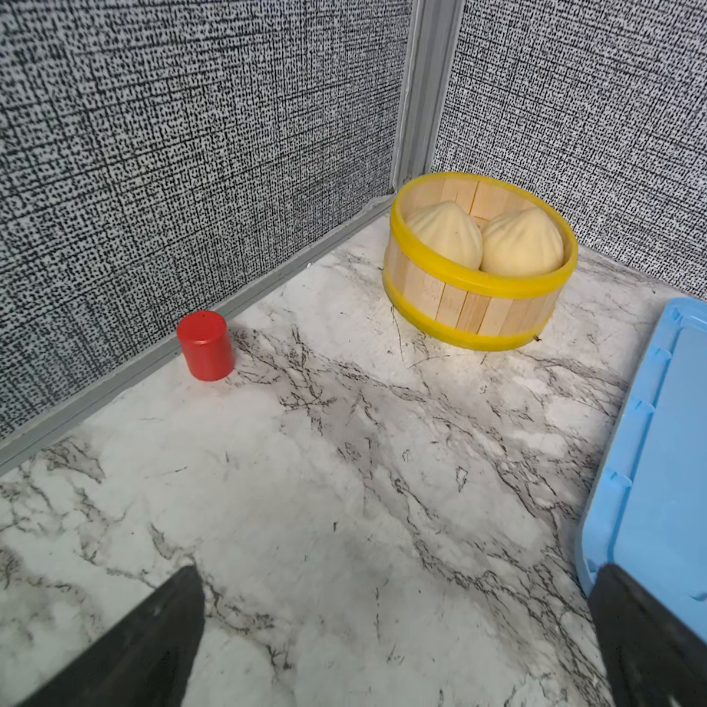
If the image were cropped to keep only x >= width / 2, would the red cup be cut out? yes
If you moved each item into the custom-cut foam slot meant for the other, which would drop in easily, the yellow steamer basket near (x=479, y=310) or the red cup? the red cup
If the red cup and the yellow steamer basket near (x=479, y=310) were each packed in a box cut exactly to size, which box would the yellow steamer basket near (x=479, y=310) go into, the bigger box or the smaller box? the bigger box
